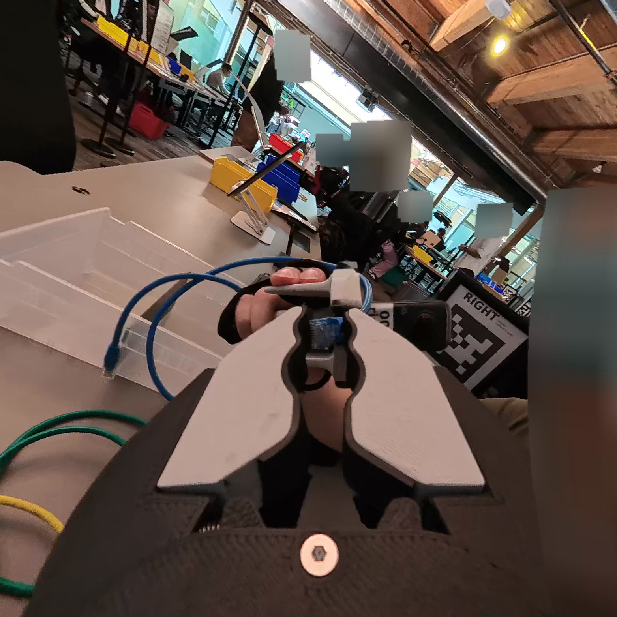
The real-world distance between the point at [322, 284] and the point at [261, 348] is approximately 8.3 cm.
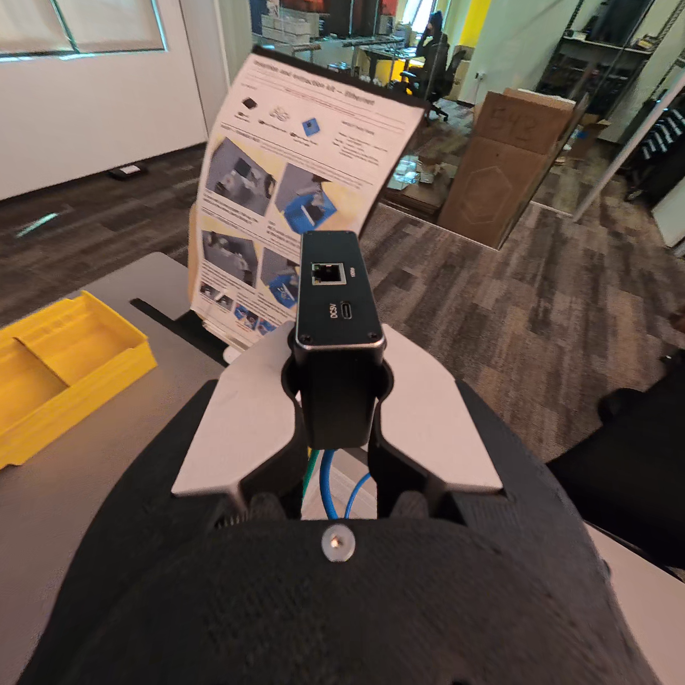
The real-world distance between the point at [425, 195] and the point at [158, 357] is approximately 275.0 cm.
